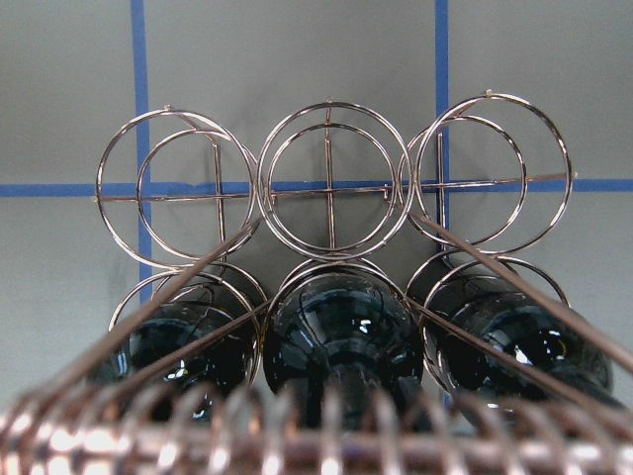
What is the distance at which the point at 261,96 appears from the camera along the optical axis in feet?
1.185

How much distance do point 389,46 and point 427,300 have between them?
0.205 metres

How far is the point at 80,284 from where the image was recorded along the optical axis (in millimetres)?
369

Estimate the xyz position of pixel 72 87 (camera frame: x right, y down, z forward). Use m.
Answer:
(-0.198, -0.117, 0.361)

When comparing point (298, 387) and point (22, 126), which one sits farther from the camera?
point (22, 126)

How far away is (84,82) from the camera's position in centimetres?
36.1

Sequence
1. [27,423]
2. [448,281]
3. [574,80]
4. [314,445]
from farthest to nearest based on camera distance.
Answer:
1. [574,80]
2. [448,281]
3. [27,423]
4. [314,445]

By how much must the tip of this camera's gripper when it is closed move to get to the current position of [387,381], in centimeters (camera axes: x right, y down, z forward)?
(1.0, -1.2, -1.0)

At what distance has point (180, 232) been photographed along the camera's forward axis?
367 millimetres

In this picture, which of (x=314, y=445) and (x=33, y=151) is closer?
(x=314, y=445)

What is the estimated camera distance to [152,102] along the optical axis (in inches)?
14.25

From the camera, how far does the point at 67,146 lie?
364 mm

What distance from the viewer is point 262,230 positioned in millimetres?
367

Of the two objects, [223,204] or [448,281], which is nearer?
[448,281]

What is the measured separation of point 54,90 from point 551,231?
0.412 metres

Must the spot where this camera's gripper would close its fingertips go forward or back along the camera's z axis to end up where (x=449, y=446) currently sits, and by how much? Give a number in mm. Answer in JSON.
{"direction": "back", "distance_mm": 48}

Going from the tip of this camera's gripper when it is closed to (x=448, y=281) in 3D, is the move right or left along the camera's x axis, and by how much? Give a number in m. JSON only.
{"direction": "right", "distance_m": 0.067}

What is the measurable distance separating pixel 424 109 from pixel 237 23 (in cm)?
16.2

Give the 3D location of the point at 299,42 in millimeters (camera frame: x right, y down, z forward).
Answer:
(-18, -151, 359)

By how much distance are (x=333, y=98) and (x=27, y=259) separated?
27.9 cm

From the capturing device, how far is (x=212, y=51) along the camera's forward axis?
1.180 ft

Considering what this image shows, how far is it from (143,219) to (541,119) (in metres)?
0.326

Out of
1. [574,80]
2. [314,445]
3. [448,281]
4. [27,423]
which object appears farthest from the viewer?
[574,80]

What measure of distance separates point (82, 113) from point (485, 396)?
0.350m

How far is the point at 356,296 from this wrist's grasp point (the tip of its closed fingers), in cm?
4.6

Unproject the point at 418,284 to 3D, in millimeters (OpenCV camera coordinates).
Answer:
(74, 38, 351)

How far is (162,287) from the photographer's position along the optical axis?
1.206 feet
